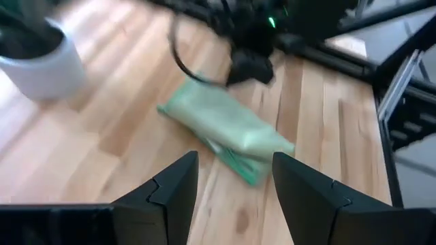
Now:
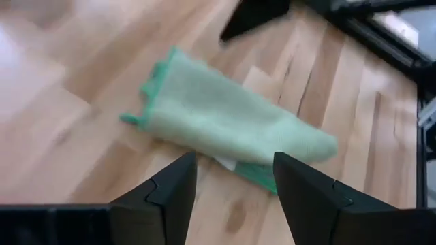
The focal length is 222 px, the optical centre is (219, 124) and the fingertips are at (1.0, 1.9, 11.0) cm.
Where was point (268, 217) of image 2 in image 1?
[266, 218]
